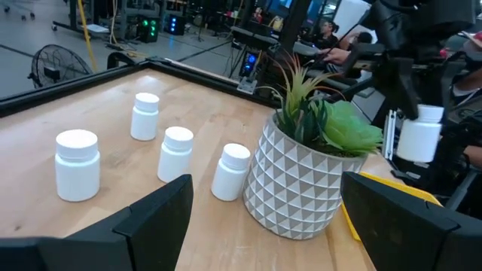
Give the position of the bottle in the camera frame (x right, y down, z forward), in centimetres.
(22.5, -0.4, 30.7)

Determine the 3D coordinates of the potted plant in the camera frame, defined as x right, y down, z forward, and express them in centimetres.
(6.4, 4.2, 26.4)

